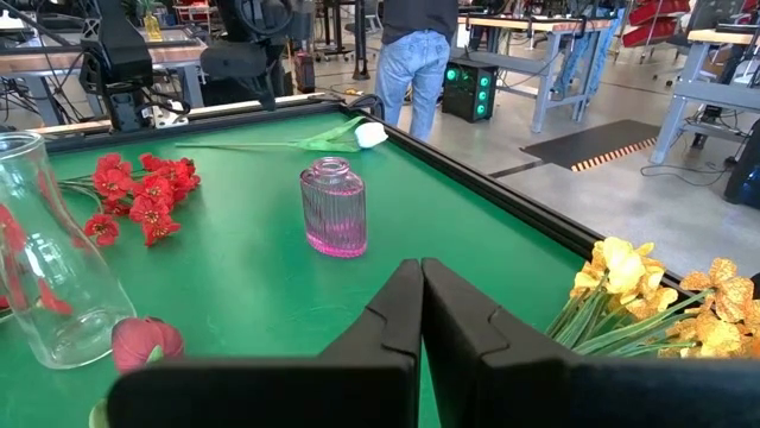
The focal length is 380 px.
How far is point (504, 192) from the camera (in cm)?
44.7
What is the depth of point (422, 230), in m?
0.399
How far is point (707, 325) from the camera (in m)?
0.230
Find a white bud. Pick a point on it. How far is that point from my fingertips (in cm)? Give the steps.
Where the fingertips would meet: at (417, 280), depth ≈ 10.9 cm
White bud: at (371, 134), depth ≈ 58.8 cm
Forward = object depth - fingertip depth = 58.8 - 10.9 = 47.9 cm
Right of the fingertips ≈ -2.4 cm
Down from the fingertips ≈ -14.2 cm
Distance = √(forward² + right² + down²) = √(47.9² + (-2.4)² + (-14.2)²) = 50.0 cm
